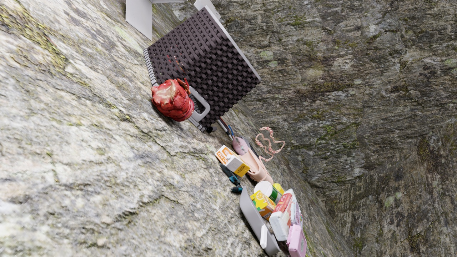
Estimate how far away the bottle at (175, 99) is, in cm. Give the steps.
Edges: (177, 78), (177, 121)
Actual span: about 10.5 cm
Apparent span = 121 - 78 = 43 px
Focal length: about 330 px
Distance from the camera = focal length * actual span / apparent span = 330 * 10.5 / 43 = 80.6 cm
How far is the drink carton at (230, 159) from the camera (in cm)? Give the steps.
Edges: (218, 149), (245, 173)
Actual span: about 11.1 cm
Apparent span = sqrt((245 - 218)^2 + (173 - 149)^2) = 36 px
Distance from the camera = focal length * actual span / apparent span = 330 * 11.1 / 36 = 101.8 cm
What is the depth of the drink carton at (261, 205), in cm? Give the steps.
Edges: (251, 195), (270, 215)
Actual span: about 8.7 cm
Apparent span = sqrt((270 - 251)^2 + (215 - 195)^2) = 28 px
Distance from the camera = focal length * actual span / apparent span = 330 * 8.7 / 28 = 102.5 cm
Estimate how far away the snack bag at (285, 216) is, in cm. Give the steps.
Edges: (292, 189), (279, 241)
Actual span: about 16.5 cm
Apparent span = sqrt((292 - 279)^2 + (241 - 189)^2) = 54 px
Distance from the camera = focal length * actual span / apparent span = 330 * 16.5 / 54 = 100.8 cm
